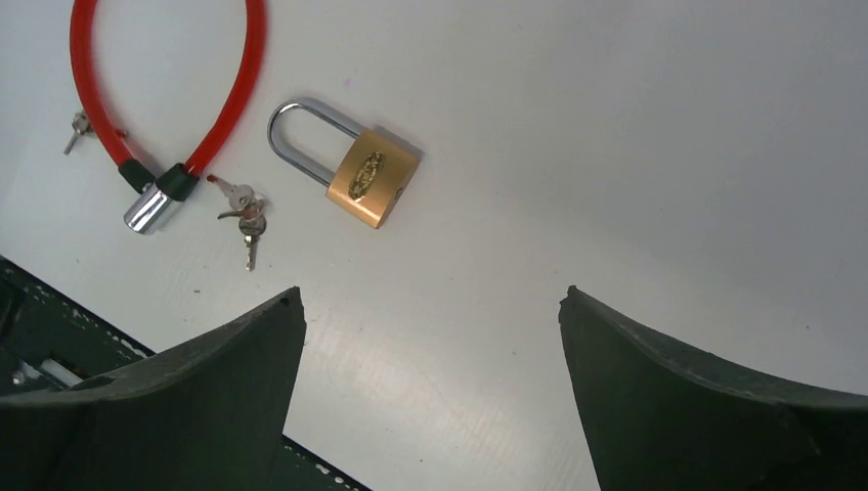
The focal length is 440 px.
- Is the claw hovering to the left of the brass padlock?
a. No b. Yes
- a.
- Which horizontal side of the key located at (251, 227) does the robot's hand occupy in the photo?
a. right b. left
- a.
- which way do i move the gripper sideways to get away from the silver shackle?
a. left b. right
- b.
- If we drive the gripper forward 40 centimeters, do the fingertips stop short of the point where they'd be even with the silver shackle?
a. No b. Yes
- a.
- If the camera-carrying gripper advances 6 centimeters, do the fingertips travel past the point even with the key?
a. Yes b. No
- b.
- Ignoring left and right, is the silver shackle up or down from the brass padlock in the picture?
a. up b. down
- a.
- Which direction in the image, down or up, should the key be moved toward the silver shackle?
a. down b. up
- b.
